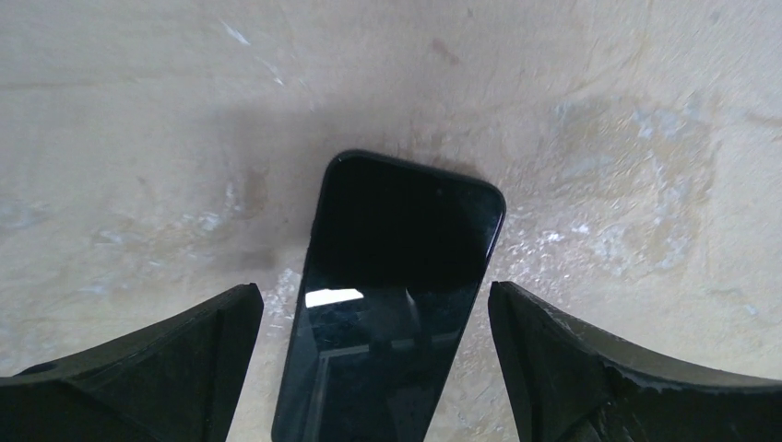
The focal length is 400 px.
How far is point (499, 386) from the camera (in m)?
0.19
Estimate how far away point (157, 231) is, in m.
0.15
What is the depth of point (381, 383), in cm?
17.5
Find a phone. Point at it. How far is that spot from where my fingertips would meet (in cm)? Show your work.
Where the fingertips would meet: at (376, 291), depth: about 14.8 cm
Phone: at (408, 223), depth: about 15.2 cm
Forward = object depth - fingertip depth = 15.2 - 14.8 = 0.4 cm
Right of the fingertips: about 1.2 cm
Down from the fingertips: about -2.6 cm
Straight-line distance = sqrt(forward^2 + right^2 + down^2) = sqrt(0.4^2 + 1.2^2 + (-2.6)^2) = 2.9 cm
